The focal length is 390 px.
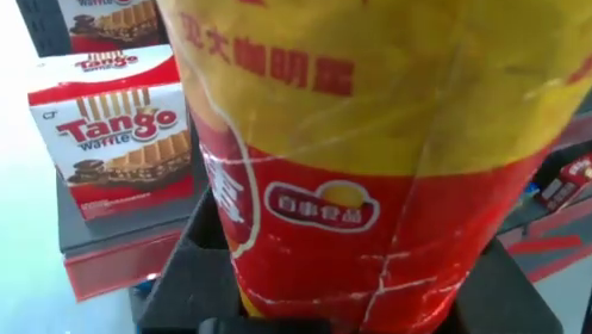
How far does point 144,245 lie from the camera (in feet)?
1.171

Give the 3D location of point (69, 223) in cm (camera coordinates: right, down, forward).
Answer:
(-20.1, 5.0, 35.1)

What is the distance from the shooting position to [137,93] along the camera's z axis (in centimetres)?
28.0

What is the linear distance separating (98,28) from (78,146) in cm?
20.4

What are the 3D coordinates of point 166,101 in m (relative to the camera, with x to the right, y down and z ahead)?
(-0.097, -0.049, 0.296)

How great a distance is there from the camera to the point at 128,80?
0.277 meters

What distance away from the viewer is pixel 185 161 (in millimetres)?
351

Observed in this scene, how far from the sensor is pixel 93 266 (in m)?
0.344

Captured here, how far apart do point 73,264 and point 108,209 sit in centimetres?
5.3

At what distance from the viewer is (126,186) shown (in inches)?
13.49

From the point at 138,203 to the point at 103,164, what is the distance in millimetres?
61

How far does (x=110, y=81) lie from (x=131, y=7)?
0.203 metres

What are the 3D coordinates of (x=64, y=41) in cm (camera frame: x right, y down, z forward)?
(-26.1, -14.2, 44.0)

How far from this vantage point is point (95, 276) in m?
0.349

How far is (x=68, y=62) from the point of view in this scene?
10.80 inches

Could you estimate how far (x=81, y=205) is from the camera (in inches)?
13.24
